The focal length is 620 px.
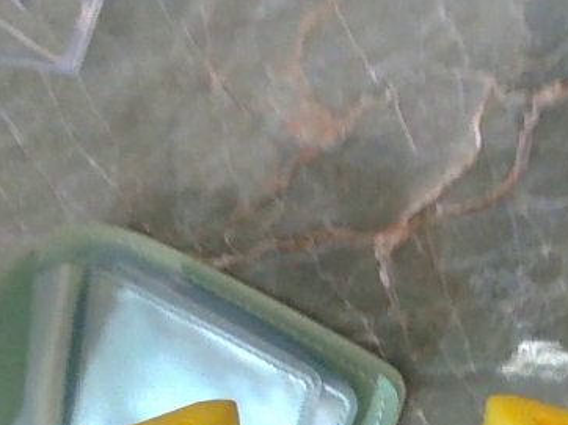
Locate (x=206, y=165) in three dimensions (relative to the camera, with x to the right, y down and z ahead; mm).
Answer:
(-17, -10, 137)

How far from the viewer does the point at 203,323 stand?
14.7 cm

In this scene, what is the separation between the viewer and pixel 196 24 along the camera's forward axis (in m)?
0.129

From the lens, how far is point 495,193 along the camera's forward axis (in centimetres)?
10.9

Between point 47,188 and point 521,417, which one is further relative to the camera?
point 47,188

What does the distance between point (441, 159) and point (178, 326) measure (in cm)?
7.6

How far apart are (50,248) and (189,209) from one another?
4.4 cm

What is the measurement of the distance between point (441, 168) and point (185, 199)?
59mm

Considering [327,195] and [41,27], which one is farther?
[41,27]

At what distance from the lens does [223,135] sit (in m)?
0.133

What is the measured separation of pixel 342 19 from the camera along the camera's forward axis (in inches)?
4.49

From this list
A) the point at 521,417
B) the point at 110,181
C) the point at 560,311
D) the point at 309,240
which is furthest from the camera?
the point at 110,181

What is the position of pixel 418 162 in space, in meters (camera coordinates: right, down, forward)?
(0.026, -0.010, 0.115)

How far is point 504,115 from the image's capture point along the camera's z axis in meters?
0.105

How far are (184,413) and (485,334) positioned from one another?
6.1 cm

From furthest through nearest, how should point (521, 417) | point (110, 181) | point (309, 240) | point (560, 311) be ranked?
point (110, 181)
point (309, 240)
point (560, 311)
point (521, 417)

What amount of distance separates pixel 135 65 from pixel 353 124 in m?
0.053

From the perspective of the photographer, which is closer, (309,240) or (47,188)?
(309,240)

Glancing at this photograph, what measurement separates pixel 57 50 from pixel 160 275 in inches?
2.27

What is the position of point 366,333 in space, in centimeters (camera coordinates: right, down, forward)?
(1.8, 2.5, 12.9)

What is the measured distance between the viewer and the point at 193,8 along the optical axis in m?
0.128

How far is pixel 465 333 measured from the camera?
11.9cm

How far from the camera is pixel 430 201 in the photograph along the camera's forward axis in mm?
115
